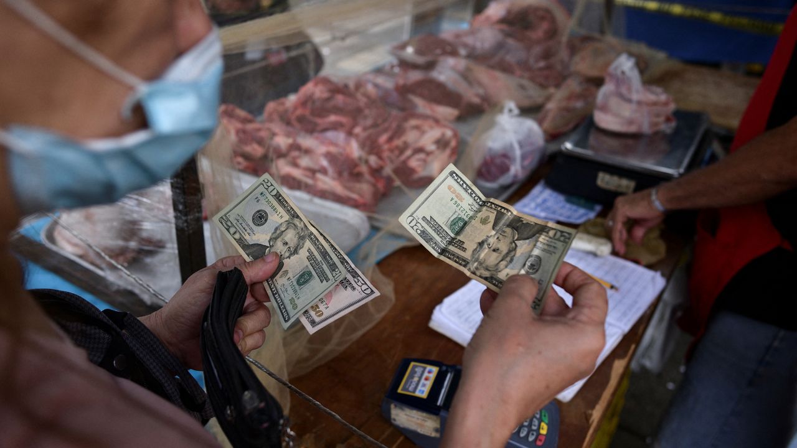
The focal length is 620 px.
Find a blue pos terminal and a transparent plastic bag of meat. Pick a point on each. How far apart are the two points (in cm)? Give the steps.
Blue pos terminal: pixel (434, 401), depth ≈ 56.2 cm
Transparent plastic bag of meat: pixel (509, 148), depth ≈ 99.8 cm
Difference across the image ≈ 31.8 cm
Depth difference = 99.8 − 56.2 = 43.6 cm
Distance = √(difference across the image² + depth difference²) = √(31.8² + 43.6²) = 54.0 cm
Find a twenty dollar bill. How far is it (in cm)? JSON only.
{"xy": [485, 235], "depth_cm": 57.3}
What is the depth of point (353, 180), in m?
0.925
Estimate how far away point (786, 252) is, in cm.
75.2
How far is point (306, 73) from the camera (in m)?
1.063
